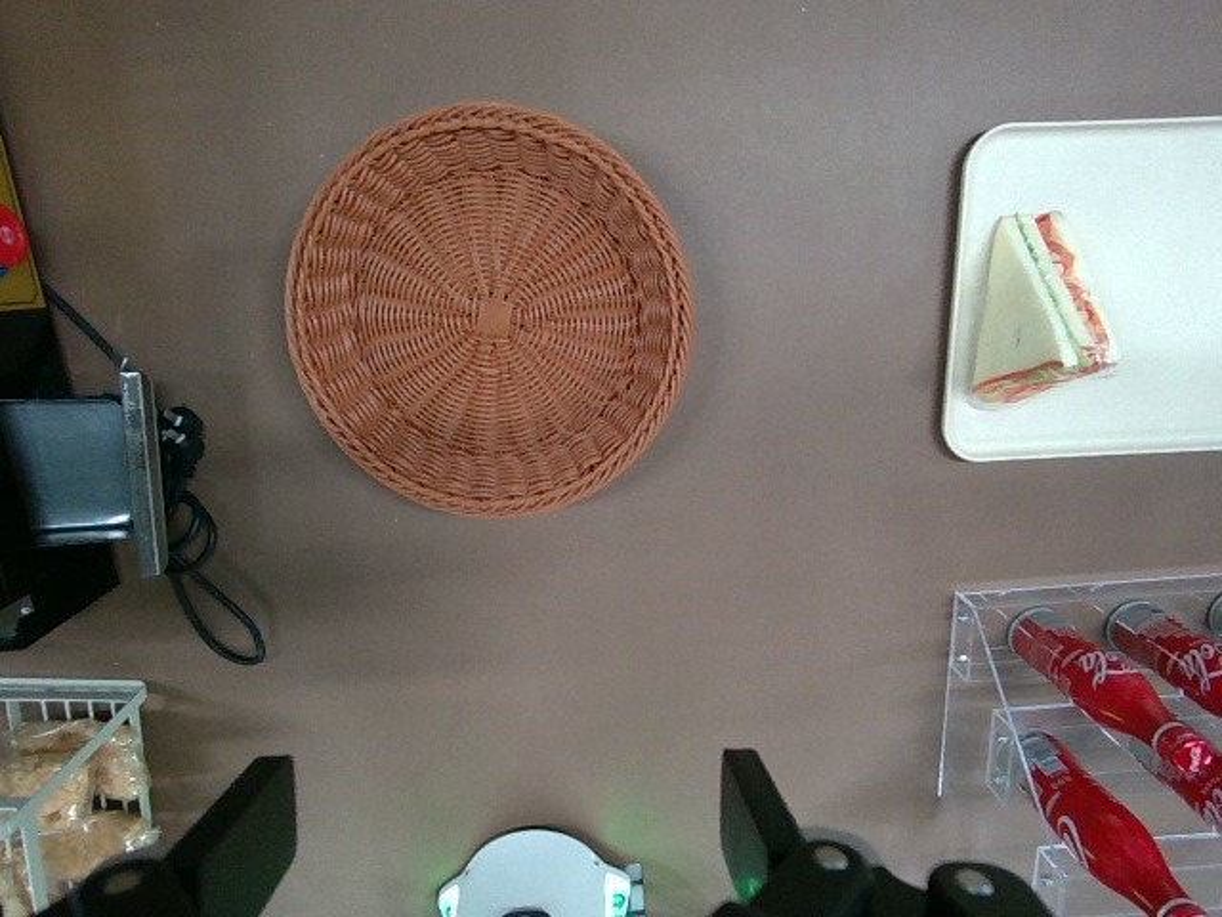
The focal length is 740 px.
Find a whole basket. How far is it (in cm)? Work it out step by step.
Position in the image: (491, 268)
Edges: (488, 104), (488, 516)
Size in the image = 516 − 104 = 412 px
Physical size ≈ 29.2 cm
Depth = focal length × physical size ÷ size in the image = 740 × 29.2 ÷ 412 = 52.4 cm
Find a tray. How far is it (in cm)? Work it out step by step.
Position in the image: (1154, 182)
Edges: (1081, 123), (1081, 455)
Size in the image = 455 − 123 = 332 px
Physical size ≈ 26.9 cm
Depth = focal length × physical size ÷ size in the image = 740 × 26.9 ÷ 332 = 60.0 cm
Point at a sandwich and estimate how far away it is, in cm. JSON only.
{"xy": [1039, 310], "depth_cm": 53.4}
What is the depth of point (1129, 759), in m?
0.718
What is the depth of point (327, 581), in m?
0.633
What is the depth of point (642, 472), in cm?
62.3
